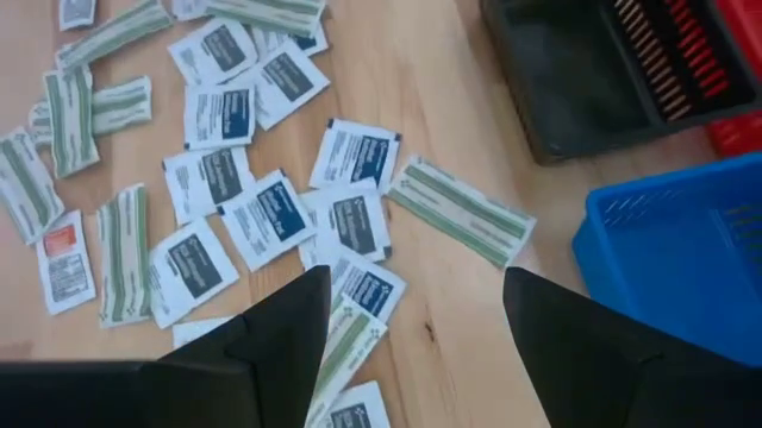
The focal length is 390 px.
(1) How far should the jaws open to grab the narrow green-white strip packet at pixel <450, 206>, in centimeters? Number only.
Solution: 3.3
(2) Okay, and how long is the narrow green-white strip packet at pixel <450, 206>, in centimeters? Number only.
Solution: 8.8
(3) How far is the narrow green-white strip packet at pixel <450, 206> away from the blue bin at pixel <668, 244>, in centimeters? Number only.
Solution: 12.9
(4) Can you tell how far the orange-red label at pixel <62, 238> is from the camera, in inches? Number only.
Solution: 10.0
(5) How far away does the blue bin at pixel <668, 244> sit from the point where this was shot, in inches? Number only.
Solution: 8.9
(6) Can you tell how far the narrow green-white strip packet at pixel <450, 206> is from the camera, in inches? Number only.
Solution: 9.5
